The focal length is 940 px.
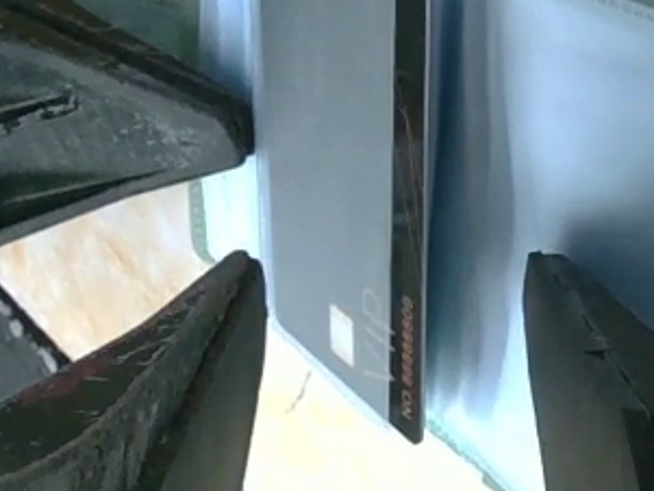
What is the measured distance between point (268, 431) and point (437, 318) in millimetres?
92

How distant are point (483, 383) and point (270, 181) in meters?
0.061

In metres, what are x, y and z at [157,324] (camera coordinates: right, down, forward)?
(-0.020, 0.009, 0.116)

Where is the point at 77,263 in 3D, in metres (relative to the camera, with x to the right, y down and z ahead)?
(-0.084, 0.005, 0.334)

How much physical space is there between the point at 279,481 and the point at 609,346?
0.557ft

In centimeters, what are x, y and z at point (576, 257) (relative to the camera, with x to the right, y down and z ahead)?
(3.9, 0.2, 14.5)

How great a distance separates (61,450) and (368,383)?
0.109 m

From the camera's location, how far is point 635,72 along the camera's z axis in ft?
0.410

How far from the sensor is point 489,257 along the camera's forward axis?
0.528ft

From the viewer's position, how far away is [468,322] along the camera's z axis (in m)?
0.171

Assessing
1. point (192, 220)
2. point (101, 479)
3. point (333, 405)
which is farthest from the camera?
point (192, 220)

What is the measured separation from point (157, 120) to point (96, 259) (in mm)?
133

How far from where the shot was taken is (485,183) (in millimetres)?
156

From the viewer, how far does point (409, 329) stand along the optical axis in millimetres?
168

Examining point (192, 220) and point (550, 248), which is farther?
point (192, 220)

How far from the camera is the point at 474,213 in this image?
160mm

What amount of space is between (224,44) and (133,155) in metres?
0.030

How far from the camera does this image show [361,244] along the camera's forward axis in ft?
0.567

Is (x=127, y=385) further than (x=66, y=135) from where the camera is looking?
No

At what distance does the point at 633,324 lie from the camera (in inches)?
4.27

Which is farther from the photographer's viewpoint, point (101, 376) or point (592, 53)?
point (592, 53)

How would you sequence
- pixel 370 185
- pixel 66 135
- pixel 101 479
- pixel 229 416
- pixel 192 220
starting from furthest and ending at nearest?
pixel 192 220, pixel 66 135, pixel 370 185, pixel 229 416, pixel 101 479

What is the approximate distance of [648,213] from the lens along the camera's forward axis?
0.427 ft
